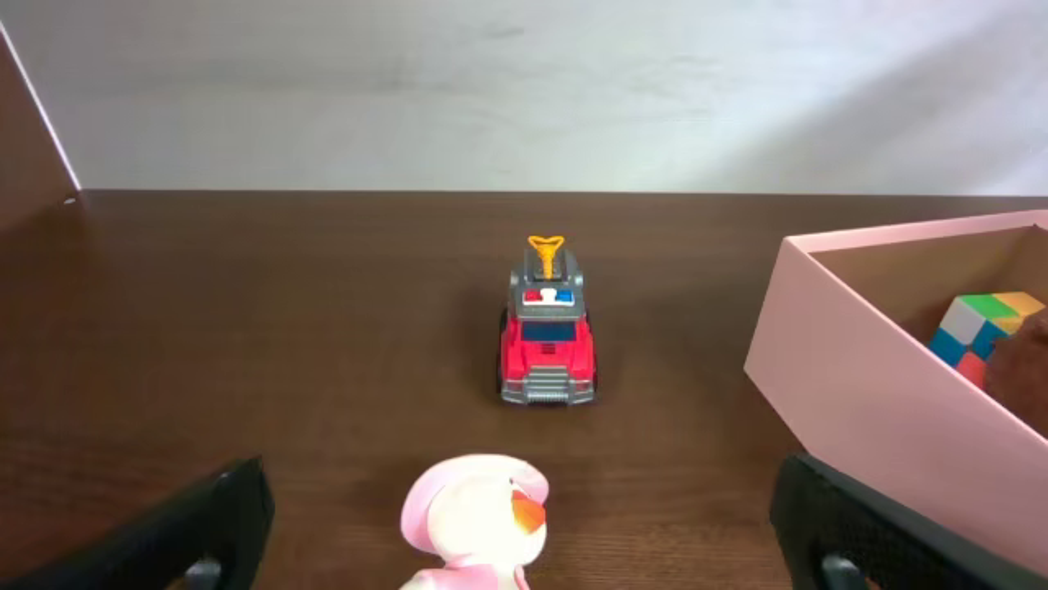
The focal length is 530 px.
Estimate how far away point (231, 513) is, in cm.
8.3
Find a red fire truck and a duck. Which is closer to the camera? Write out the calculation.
Red fire truck: pixel (549, 335), depth ~ 32.1 cm
Duck: pixel (475, 512), depth ~ 22.8 cm
Comparison: 22.8 < 32.1
Closer: duck
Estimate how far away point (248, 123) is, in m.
0.597
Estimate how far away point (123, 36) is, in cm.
55.4
